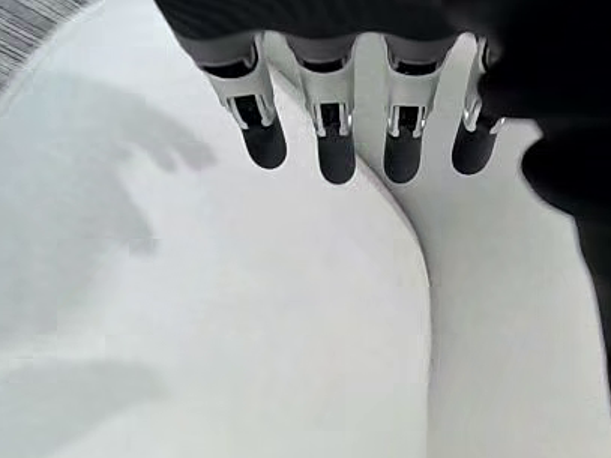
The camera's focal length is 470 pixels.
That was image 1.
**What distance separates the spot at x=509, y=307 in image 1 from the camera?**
roughly 450 mm

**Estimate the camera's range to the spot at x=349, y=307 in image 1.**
roughly 454 mm

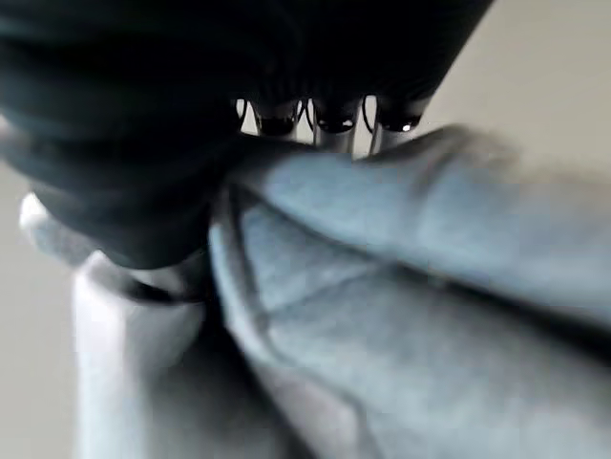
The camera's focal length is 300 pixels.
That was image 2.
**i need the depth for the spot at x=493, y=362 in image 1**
roughly 457 mm

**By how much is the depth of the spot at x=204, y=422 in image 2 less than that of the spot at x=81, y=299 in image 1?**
222 mm

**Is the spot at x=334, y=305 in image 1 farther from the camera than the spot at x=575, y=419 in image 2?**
yes

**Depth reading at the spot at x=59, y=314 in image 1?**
roughly 290 mm

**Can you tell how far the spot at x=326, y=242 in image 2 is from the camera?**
roughly 70 mm

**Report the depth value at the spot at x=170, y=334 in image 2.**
roughly 84 mm

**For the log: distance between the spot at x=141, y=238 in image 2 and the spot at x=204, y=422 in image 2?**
roughly 50 mm

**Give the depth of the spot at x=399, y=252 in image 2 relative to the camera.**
roughly 60 mm

